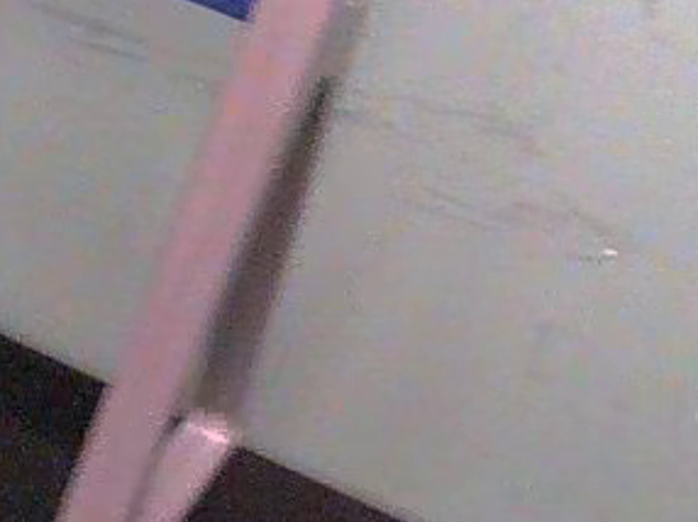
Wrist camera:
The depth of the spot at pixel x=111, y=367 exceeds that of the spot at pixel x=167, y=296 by 190 mm.
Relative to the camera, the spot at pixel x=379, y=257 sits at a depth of 428 mm.
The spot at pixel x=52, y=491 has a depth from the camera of 370 mm.
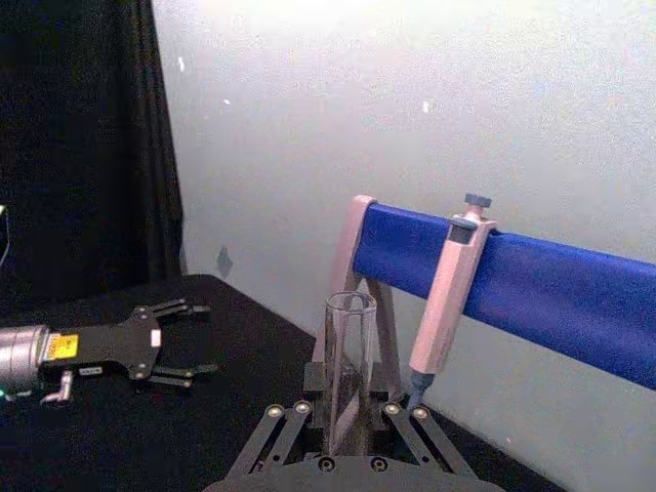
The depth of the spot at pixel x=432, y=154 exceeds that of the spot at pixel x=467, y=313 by 146 mm.
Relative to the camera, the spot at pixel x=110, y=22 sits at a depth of 845 mm.
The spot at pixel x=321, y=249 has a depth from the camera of 630 mm.
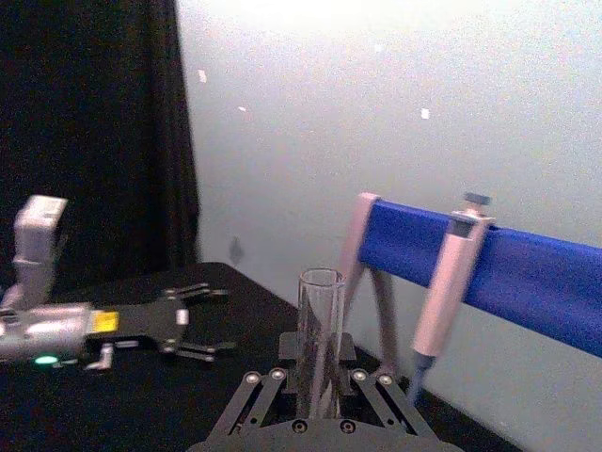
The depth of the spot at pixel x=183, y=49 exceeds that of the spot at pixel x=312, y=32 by 358 mm.
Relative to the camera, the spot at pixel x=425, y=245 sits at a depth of 343 mm.
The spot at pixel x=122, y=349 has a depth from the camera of 388 mm.
